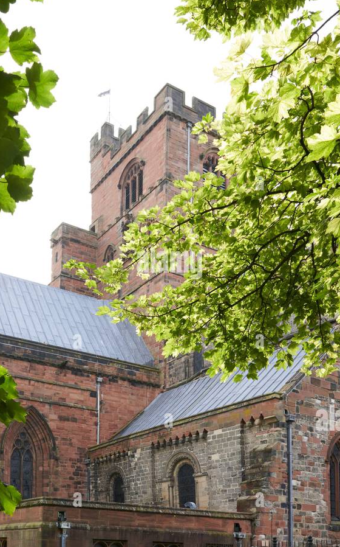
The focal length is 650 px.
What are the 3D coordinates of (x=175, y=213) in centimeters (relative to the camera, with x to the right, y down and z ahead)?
(7, -76, 826)

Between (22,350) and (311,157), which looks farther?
(22,350)

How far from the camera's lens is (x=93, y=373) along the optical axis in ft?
91.6

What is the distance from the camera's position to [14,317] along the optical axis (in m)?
28.2

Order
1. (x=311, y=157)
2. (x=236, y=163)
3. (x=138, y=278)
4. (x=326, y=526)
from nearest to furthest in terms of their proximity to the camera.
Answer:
(x=311, y=157) < (x=236, y=163) < (x=326, y=526) < (x=138, y=278)

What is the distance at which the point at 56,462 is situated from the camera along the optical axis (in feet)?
84.2

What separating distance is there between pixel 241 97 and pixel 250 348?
320 cm

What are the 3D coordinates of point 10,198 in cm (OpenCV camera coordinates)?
(-52, -25, 213)

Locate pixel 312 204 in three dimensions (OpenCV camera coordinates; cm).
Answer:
(139, -67, 637)

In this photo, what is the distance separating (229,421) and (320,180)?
1310 cm

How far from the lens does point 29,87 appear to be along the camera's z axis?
6.93ft

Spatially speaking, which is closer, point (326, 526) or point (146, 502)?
point (326, 526)

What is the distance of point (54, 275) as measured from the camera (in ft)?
126

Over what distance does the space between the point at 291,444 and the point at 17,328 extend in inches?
564

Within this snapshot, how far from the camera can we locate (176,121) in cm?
3493

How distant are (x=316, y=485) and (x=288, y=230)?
12603 millimetres

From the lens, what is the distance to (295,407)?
17.5m

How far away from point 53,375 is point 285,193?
70.6 ft

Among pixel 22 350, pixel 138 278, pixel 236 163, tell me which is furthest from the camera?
pixel 138 278

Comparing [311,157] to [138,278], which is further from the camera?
[138,278]

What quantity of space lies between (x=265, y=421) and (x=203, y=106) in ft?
77.1

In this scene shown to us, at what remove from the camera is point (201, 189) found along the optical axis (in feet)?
24.9

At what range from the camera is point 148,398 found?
29415mm
